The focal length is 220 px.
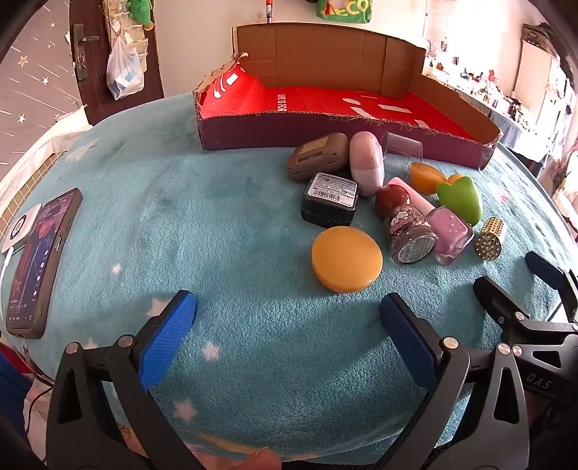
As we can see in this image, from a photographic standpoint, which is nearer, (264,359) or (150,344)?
(150,344)

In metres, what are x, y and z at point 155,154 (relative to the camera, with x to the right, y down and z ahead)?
(-0.148, -0.086, 0.209)

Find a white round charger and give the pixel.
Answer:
[20,228]

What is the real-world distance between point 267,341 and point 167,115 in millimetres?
369

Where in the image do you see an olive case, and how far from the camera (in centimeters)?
[318,156], 15.1 centimeters

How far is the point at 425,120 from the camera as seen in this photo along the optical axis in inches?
11.74

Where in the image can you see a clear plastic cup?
(403,146)

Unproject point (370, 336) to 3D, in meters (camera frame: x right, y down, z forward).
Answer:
(0.041, 0.052, 0.096)

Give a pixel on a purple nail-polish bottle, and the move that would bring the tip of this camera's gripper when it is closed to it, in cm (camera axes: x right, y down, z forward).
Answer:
(452, 231), offset (10.9, -3.4, -1.3)

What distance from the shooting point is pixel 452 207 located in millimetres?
140

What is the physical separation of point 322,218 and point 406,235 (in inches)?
2.08

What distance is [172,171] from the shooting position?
0.183 meters

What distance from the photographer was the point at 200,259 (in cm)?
12.4

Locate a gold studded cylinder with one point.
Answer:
[490, 239]

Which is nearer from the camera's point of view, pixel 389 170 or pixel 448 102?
pixel 389 170

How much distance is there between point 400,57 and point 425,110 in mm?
127

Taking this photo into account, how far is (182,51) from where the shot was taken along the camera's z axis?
3.055 feet

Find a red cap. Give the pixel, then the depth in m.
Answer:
(392,199), 0.136 m

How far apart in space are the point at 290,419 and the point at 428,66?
75.74 inches

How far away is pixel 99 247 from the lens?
12.5cm

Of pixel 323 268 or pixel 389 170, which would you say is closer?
pixel 323 268

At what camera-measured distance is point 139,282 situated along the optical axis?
11.1 centimetres

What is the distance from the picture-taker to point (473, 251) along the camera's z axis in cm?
12.9
